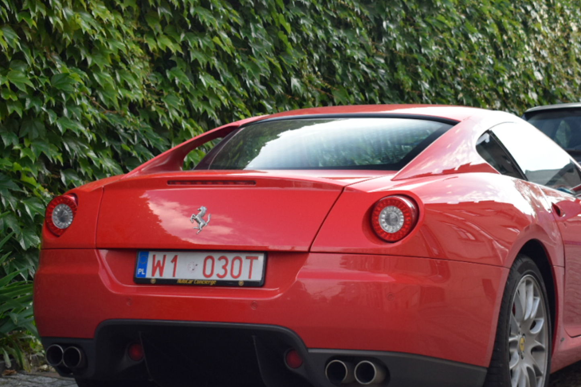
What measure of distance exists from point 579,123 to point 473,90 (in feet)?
13.1

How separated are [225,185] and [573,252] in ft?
5.97

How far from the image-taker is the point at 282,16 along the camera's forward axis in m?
9.06

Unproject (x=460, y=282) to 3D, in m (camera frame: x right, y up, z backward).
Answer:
(0.63, -0.33, -4.31)

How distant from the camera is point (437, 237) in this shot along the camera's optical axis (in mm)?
4279

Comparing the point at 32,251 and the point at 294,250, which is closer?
the point at 294,250

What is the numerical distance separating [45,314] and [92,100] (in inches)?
100

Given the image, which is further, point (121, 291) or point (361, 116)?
point (361, 116)

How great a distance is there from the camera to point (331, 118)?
17.6 feet

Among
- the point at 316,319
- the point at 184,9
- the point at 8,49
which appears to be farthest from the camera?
the point at 184,9

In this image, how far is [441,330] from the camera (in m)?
4.25

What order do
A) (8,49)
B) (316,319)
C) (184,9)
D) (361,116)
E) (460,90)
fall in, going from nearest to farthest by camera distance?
(316,319)
(361,116)
(8,49)
(184,9)
(460,90)

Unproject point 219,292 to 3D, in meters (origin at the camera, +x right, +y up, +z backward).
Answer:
(-0.26, -0.37, -4.32)

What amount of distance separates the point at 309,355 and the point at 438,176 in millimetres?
921

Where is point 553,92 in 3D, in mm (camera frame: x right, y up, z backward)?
(3629, 1400, -15908)

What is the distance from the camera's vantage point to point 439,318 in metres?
4.24

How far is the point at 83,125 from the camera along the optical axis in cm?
689

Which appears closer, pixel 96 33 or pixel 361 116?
pixel 361 116

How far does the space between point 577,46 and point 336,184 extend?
1374 cm

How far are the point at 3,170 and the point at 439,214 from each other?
296 centimetres

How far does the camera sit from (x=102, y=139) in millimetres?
7160

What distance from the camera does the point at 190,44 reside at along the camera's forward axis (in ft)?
26.1

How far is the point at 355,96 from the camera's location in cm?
1034
